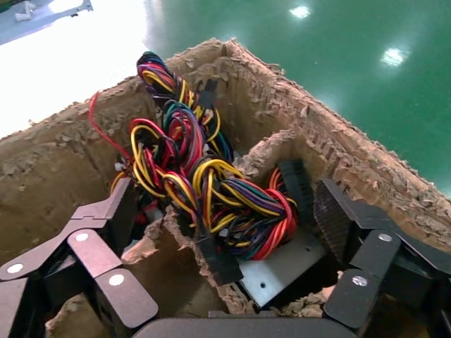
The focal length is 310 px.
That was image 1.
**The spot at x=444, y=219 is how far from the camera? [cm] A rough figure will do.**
18

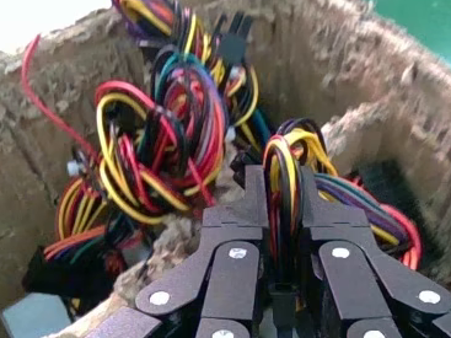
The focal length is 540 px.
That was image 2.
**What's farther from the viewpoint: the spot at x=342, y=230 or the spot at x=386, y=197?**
spot at x=386, y=197

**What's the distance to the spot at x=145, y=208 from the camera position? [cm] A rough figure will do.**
20

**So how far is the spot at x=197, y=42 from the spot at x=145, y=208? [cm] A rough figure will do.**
7

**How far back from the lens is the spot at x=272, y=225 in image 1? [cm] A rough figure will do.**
20

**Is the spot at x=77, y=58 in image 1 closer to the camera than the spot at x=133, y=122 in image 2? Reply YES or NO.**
NO

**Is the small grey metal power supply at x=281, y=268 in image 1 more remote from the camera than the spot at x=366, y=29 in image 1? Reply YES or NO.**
NO

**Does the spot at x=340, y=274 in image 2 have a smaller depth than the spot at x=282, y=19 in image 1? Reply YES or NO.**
YES

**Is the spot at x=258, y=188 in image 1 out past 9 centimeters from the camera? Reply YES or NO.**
YES

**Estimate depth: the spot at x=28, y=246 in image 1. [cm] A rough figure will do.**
26

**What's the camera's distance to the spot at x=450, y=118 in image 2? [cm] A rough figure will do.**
21

